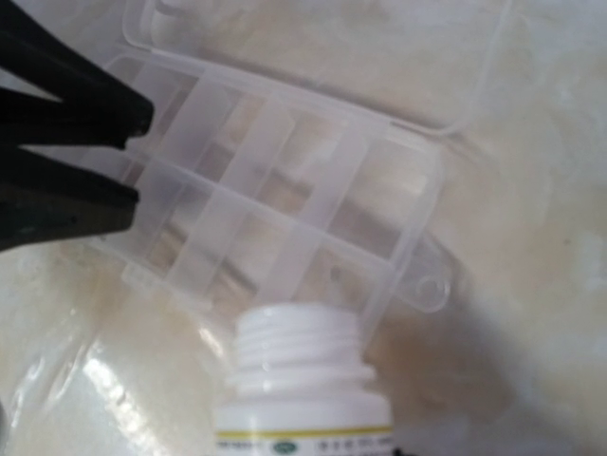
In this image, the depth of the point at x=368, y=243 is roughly 12.9 centimeters.
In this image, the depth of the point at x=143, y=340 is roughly 14.1 centimeters.
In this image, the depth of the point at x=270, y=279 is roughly 13.5 centimeters.
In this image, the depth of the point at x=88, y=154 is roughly 17.2 centimeters.
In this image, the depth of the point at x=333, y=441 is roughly 7.1 centimeters.
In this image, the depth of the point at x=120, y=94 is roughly 12.6 centimeters.
